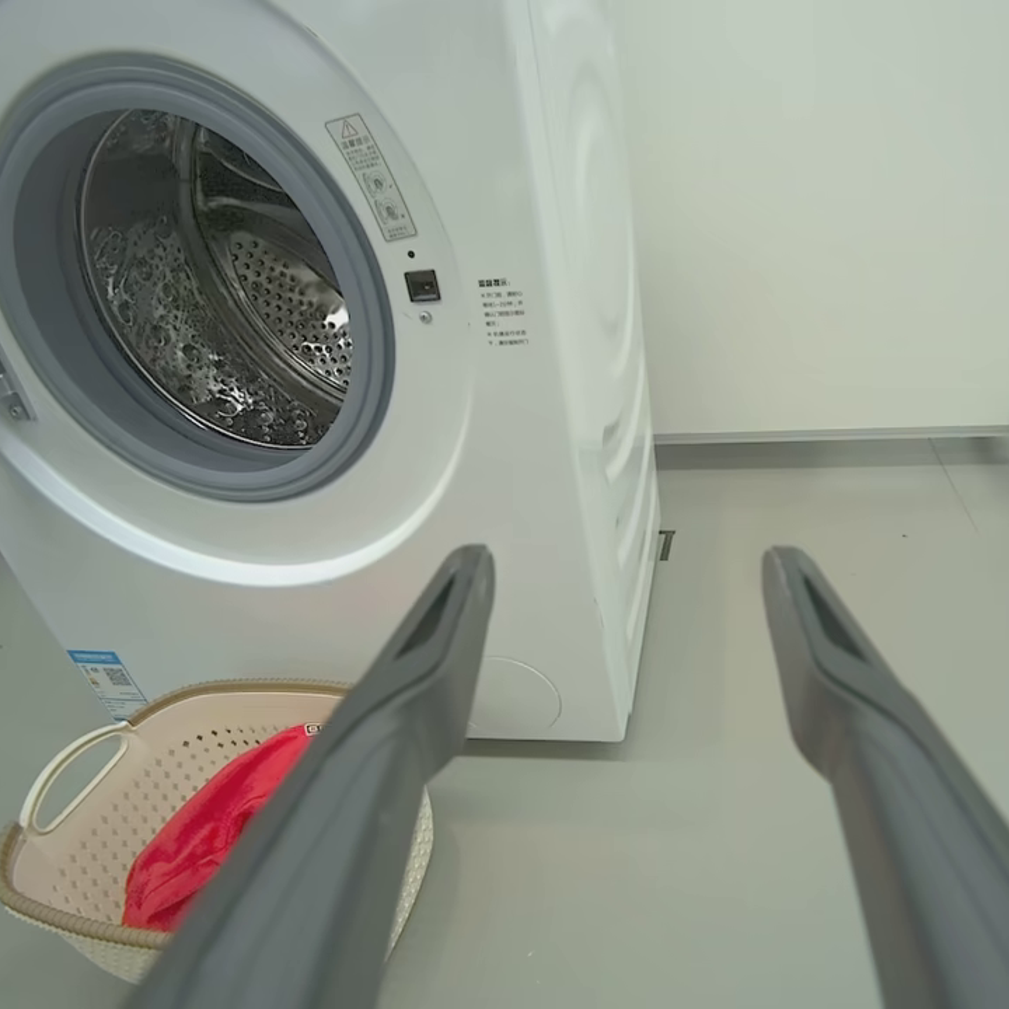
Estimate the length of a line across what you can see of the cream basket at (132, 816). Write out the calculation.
True size ≈ 21.9 cm
Edges: (51, 931), (229, 681)
Size in pixels = √((229 − 51)² + (931 − 681)²) = 307 px
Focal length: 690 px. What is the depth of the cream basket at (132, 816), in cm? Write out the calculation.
Depth = focal length × true size / size in pixels = 690 × 21.9 / 307 = 49.2 cm
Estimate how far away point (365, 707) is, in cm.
7.1
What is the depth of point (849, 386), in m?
1.031
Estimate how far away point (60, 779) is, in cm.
75.7
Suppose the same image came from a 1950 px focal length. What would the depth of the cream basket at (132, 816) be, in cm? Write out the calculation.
Depth = focal length × true size / size in pixels = 1950 × 21.9 / 307 = 139.1 cm
